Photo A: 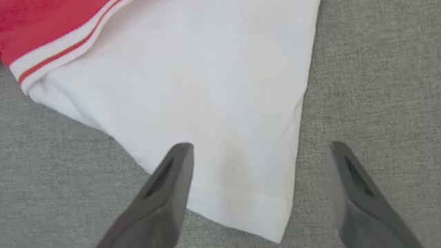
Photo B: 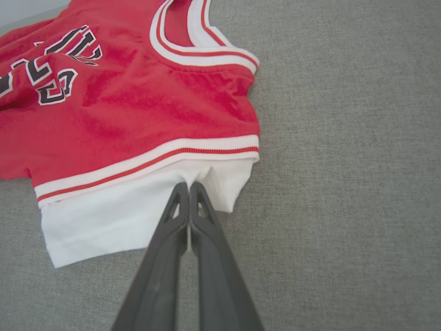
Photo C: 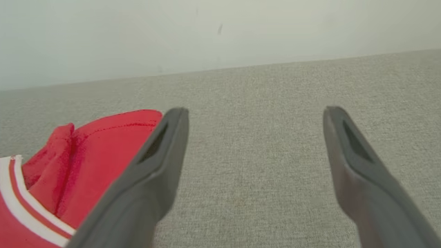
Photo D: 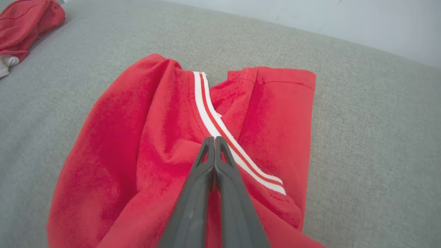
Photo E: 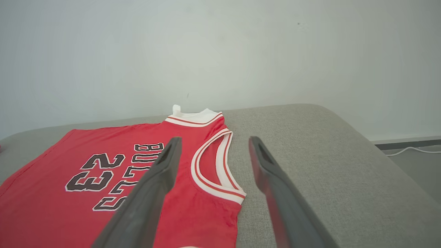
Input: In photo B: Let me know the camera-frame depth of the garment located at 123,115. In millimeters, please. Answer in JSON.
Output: {"result_mm": 154}
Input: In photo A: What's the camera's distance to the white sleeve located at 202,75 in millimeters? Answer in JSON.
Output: {"result_mm": 148}
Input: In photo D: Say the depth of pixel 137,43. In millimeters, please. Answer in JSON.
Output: {"result_mm": 238}
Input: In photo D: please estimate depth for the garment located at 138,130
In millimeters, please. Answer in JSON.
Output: {"result_mm": 132}
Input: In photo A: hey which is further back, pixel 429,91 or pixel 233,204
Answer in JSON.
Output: {"result": "pixel 233,204"}
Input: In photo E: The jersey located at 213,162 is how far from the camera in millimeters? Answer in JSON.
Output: {"result_mm": 287}
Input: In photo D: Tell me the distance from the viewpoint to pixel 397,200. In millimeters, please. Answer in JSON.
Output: {"result_mm": 128}
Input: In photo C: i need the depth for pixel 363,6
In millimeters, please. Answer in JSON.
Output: {"result_mm": 474}
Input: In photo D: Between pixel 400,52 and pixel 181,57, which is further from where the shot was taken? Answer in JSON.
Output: {"result": "pixel 400,52"}
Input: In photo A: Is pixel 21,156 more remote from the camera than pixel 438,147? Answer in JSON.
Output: {"result": true}
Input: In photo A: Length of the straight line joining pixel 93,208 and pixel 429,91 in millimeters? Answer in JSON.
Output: {"result_mm": 155}
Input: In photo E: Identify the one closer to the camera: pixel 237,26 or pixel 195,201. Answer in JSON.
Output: {"result": "pixel 195,201"}
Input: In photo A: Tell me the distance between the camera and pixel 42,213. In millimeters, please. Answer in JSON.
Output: {"result_mm": 176}
